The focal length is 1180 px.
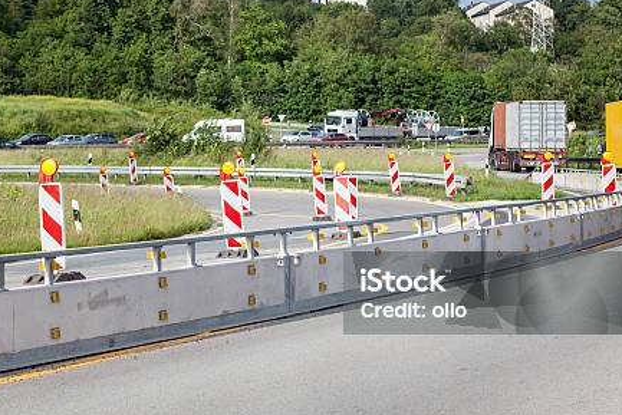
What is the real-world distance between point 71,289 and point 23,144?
68981 mm

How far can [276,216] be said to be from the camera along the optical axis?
31.1 metres

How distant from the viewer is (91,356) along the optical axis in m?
10.5

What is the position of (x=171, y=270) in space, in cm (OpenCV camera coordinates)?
(-138, 62, 1160)

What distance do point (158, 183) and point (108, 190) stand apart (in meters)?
12.1

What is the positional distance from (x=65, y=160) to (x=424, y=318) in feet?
152

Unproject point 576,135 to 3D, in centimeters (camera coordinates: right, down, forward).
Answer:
(1563, -423, 6995)

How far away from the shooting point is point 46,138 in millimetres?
79245

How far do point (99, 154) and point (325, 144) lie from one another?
65.9 feet

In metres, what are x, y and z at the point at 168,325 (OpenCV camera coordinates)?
(-1.38, 1.15, 11.43)

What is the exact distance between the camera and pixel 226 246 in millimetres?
20544

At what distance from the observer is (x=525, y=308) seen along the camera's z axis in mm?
13518

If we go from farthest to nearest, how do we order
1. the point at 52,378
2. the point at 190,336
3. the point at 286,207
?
the point at 286,207
the point at 190,336
the point at 52,378

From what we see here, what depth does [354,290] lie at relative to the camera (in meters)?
14.4

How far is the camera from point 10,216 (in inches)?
986

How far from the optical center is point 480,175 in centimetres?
4531

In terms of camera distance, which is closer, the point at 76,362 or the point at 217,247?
the point at 76,362

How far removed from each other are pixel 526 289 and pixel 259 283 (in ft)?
13.2

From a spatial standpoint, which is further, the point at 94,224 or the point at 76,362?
the point at 94,224

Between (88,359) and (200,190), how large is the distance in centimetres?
3489

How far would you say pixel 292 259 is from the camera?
13.3 meters

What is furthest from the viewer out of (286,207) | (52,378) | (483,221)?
(286,207)

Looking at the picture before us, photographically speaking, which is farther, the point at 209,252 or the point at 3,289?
the point at 209,252
